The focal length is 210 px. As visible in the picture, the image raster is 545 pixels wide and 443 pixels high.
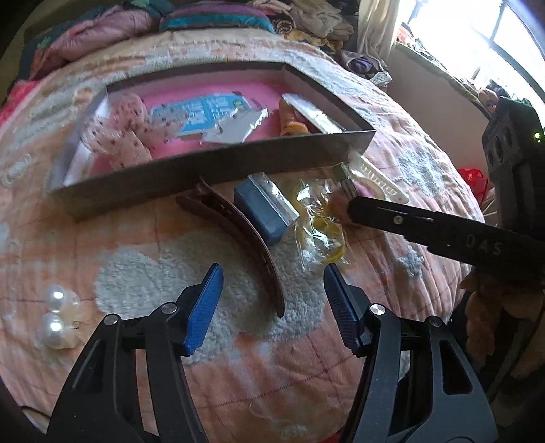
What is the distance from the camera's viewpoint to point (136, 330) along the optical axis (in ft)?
0.197

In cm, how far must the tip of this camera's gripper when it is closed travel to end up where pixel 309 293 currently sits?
3.2

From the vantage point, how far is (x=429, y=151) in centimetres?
30.3

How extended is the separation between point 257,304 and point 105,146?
176 mm

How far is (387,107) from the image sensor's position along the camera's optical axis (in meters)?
0.357

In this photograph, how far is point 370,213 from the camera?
0.127 metres

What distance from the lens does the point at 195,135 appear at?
187mm

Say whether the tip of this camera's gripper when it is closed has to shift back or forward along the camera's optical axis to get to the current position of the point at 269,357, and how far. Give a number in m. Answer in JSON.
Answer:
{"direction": "back", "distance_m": 0.022}

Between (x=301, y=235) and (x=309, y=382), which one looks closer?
(x=309, y=382)

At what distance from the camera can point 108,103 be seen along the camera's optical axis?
20.5cm

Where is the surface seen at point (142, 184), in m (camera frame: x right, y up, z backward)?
(-0.091, 0.023, -0.126)

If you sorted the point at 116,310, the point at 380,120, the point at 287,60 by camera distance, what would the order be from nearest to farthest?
the point at 116,310
the point at 380,120
the point at 287,60

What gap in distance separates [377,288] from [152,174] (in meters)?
0.188

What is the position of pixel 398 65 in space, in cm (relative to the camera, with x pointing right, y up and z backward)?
(102.4, 122.4, -112.6)

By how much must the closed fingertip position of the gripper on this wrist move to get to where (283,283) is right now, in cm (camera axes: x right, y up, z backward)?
(0.8, -1.0, -0.8)

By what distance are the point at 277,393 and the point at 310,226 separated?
119 millimetres

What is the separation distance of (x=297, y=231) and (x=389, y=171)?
0.164m

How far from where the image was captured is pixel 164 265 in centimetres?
12.4

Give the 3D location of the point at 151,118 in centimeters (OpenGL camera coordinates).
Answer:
(-11.6, 9.5, -16.2)

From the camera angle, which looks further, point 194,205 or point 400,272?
point 400,272

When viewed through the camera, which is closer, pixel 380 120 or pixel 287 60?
pixel 380 120

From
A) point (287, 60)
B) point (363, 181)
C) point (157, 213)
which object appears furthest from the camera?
point (287, 60)

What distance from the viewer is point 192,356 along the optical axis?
0.322ft

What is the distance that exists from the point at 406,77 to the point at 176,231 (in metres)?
1.874

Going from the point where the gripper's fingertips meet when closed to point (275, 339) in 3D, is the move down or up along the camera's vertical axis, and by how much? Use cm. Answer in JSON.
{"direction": "down", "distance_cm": 4.2}

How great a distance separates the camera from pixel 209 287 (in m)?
0.094

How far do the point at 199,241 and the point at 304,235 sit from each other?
0.073 metres
